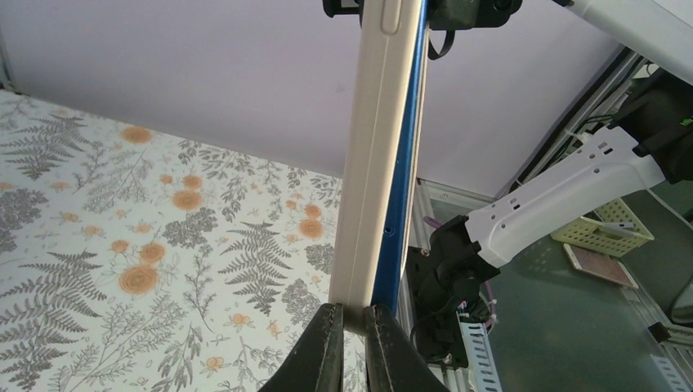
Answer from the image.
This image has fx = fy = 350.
The distance from the camera to the point at (141, 134) is 60.6 centimetres.
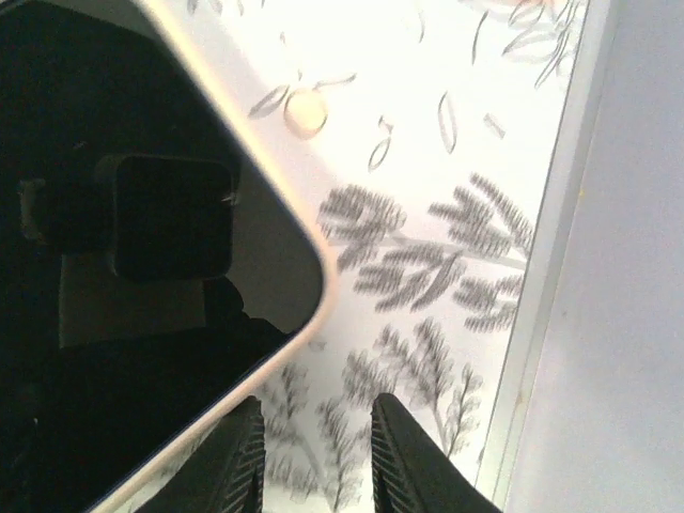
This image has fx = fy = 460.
The distance from the camera to the point at (326, 409) is 10.3 centimetres.
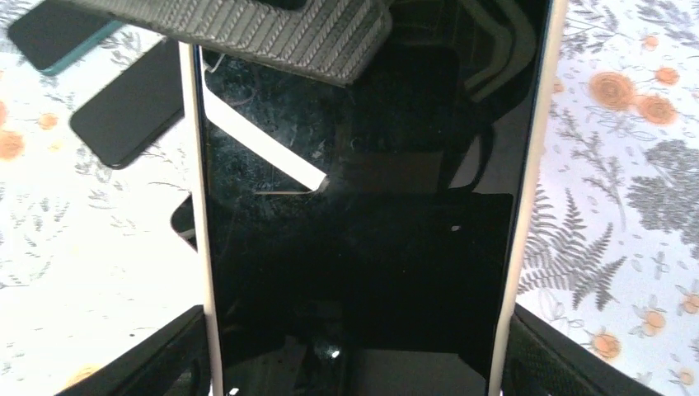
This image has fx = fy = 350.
The distance from the camera to the point at (434, 34) is 7.2 centimetres.
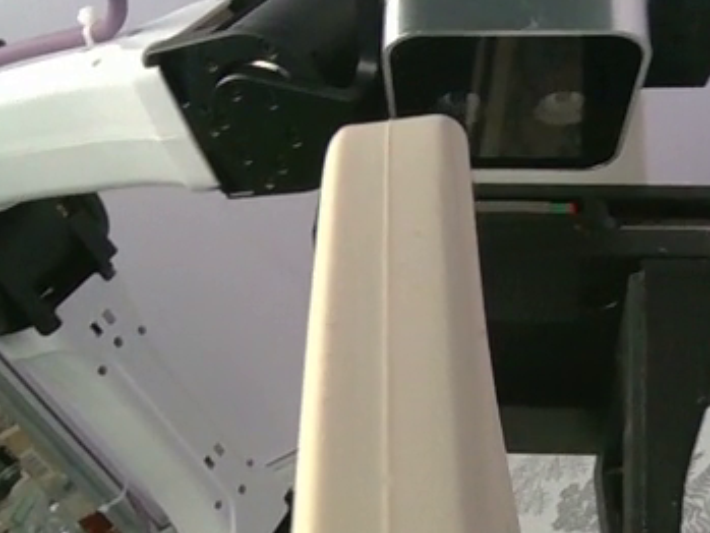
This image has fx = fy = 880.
The distance from the camera to the point at (363, 143) is 11.2 centimetres.
